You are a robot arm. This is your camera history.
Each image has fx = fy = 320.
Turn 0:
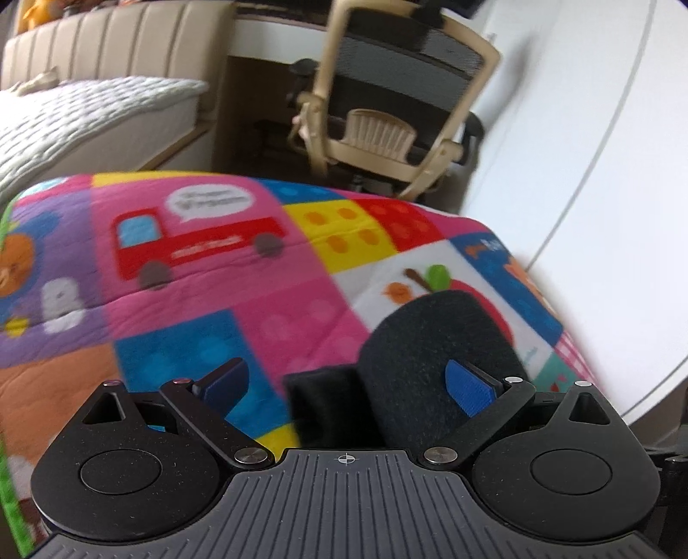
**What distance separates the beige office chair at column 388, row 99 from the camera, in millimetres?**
822

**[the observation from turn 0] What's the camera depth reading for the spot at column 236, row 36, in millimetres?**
866

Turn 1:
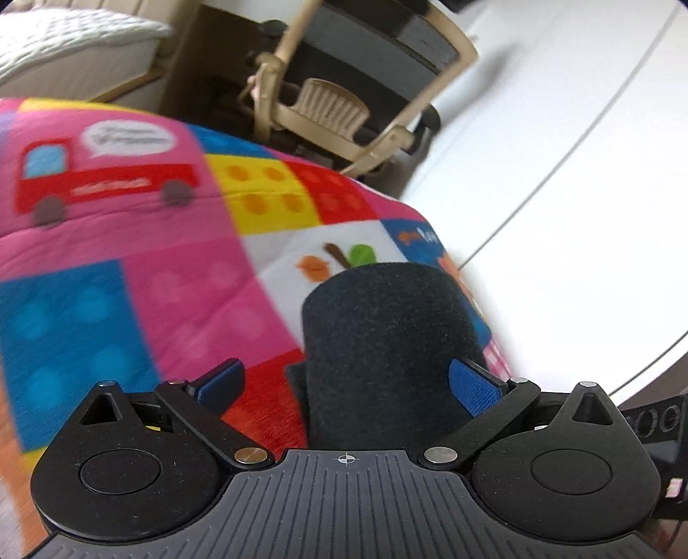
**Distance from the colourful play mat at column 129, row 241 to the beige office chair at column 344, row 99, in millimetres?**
779

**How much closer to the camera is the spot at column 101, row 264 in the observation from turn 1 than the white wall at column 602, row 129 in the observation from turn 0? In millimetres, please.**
254

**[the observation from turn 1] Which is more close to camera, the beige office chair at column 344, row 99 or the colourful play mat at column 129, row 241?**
colourful play mat

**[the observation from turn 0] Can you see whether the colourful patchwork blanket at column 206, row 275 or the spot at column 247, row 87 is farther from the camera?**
spot at column 247, row 87

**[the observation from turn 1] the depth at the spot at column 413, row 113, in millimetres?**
832

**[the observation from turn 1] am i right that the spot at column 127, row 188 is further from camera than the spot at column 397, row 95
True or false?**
false

